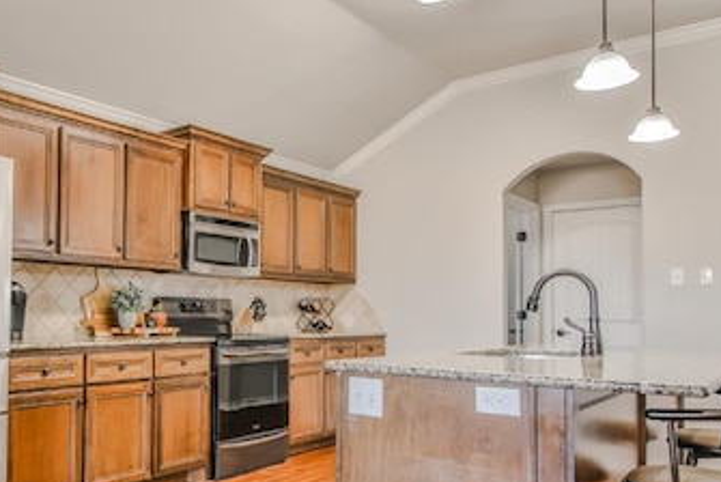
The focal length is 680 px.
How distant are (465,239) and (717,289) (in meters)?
1.71

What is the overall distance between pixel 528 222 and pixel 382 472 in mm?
4574

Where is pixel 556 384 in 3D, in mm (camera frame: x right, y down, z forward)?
(495, 377, 1877)

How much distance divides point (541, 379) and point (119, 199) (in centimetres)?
299

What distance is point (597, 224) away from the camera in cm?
640

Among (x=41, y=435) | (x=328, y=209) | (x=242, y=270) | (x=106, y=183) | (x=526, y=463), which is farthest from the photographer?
(x=328, y=209)

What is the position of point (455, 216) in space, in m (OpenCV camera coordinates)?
(0.74, -0.19, 5.84)

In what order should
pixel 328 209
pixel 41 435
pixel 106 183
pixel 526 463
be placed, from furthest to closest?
pixel 328 209, pixel 106 183, pixel 41 435, pixel 526 463

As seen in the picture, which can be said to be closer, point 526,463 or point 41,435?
point 526,463

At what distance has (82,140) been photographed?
12.7 feet

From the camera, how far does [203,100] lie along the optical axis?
461 centimetres

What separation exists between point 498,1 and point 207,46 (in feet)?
5.93

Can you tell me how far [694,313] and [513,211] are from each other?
5.25 ft

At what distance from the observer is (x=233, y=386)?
4265 millimetres

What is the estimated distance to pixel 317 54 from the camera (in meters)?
4.81

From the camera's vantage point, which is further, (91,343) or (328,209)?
(328,209)

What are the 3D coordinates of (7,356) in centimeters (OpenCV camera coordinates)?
(-156, 51, 276)

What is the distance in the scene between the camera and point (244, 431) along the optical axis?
4327 mm

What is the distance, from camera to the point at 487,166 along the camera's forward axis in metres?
5.74

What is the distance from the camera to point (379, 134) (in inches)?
243

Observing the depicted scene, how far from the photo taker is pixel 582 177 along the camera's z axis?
6554mm

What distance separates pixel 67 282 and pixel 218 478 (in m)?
1.55

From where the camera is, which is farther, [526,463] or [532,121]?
[532,121]
